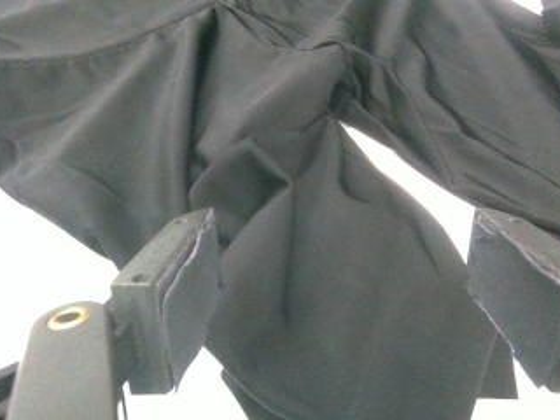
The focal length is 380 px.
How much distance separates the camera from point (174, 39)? ~244 mm
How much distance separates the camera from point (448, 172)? ~200 mm
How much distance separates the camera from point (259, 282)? ~149 mm
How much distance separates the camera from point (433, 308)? ~157 mm
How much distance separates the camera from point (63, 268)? ~163 mm
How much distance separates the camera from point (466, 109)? ~225 mm
